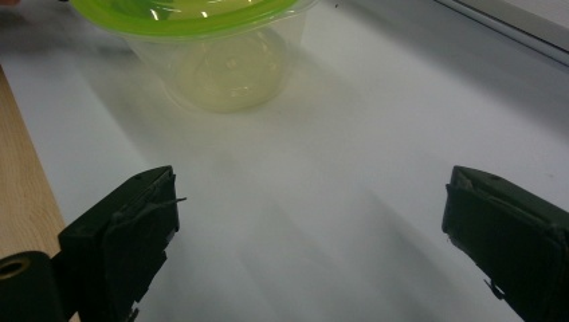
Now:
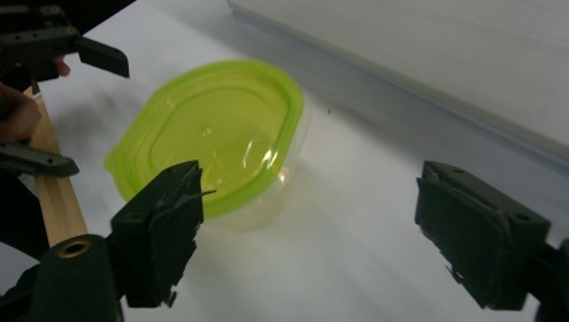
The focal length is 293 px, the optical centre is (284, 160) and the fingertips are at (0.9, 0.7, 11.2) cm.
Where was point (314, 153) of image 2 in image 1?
[318, 43]
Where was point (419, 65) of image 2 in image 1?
out of view
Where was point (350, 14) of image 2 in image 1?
out of view
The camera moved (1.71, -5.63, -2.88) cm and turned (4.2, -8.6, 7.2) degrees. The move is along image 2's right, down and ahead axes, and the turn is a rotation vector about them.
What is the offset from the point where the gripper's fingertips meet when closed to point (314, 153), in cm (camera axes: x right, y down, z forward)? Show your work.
Same point in image 1: (318, 43)
Lens distortion: small
Without the rotation = (318, 43) rotated by (-4.2, 8.6, -7.2) degrees = (348, 59)
Disparity in y = 59 - 153 = -94 px
Pixels from centre = 59 - 160 = -101 px
Depth = (focal length × move down - pixels from centre × move ahead) / disparity = (293 × (-5.63) - (-101) × (-2.88)) / (-94) = (-1649.59 - 290.88) / (-94) = -1940.47 / (-94) = 20.6 cm
Right of the camera = (x - centre x) × depth / focal length = (314 - 284) × 20.6 / 293 = 2.1 cm
Down from the camera = (y - centre y) × depth / focal length = (153 - 160) × 20.6 / 293 = -0.5 cm
Offset = (right, down, depth) - fingertips = (2.1, -0.5, 20.6) - (0.9, 0.7, 11.2) = (1.2, -1.2, 9.4) cm
Is that point where the fingertips would close? no
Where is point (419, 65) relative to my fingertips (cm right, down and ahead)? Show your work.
Same point in image 1: out of view, so can't triangulate
Estimated depth ≈ 20.0 cm
Right of the camera = (x - centre x) × depth / focal length = (419 - 284) × 20.0 / 293 = 9.2 cm
Down from the camera = (y - centre y) × depth / focal length = (65 - 160) × 20.0 / 293 = -6.5 cm
Offset = (right, down, depth) - fingertips = (9.2, -6.5, 20.0) - (0.9, 0.7, 11.2) = (8.3, -7.2, 8.8) cm
Is that point where the fingertips would close? no
